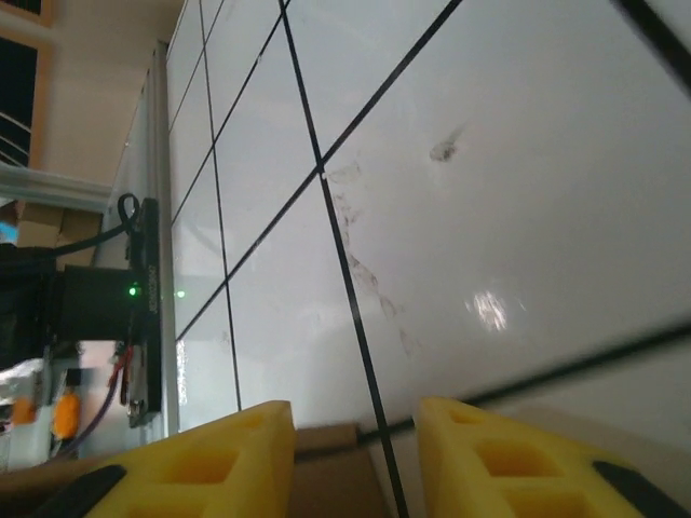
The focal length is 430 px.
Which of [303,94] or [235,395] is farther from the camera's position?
[235,395]

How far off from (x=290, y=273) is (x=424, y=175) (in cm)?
7.9

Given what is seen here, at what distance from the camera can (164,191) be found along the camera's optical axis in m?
0.38

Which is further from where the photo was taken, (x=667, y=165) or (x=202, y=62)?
(x=202, y=62)

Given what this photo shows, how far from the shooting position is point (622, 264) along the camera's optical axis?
3.07 inches

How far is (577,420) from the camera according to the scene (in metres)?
0.08

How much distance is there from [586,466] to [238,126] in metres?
0.24

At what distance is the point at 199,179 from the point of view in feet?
0.98

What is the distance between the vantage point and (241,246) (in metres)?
0.23

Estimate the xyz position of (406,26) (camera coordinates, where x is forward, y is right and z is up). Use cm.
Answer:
(13.5, 2.0, 7.6)

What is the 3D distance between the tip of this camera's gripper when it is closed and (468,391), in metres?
0.03

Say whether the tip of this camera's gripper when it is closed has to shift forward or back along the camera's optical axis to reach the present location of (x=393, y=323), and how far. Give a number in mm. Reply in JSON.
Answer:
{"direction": "forward", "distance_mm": 33}

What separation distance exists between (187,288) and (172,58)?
0.845 feet

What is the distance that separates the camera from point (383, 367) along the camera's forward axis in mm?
127

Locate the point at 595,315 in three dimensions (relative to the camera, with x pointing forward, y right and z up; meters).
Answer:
(0.081, 0.048, -0.010)

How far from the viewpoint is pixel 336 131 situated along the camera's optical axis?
16.2cm

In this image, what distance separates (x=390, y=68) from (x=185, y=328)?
22.2cm

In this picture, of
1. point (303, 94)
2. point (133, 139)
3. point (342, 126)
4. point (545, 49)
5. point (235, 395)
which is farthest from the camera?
point (133, 139)

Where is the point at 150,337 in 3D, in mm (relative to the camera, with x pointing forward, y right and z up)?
(327, -150, -57)

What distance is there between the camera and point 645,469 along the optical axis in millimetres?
72

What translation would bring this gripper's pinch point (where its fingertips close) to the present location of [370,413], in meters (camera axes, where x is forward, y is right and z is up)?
(0.037, 0.006, -0.011)

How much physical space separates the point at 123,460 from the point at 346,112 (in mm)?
131

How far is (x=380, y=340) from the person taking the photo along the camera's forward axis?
130mm

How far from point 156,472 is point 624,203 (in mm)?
92

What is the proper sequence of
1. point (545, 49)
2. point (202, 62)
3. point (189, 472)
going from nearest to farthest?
point (189, 472), point (545, 49), point (202, 62)

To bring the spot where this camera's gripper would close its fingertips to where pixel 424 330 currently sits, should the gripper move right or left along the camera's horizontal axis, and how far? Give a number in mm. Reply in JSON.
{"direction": "right", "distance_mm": 20}
